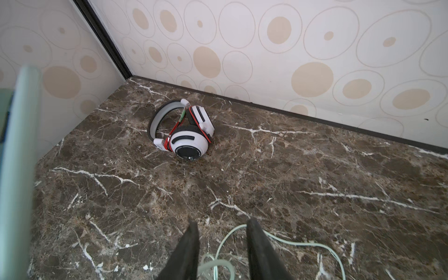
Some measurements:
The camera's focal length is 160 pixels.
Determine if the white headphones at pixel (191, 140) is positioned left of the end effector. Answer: yes
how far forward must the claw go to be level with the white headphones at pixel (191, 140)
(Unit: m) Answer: 0.276
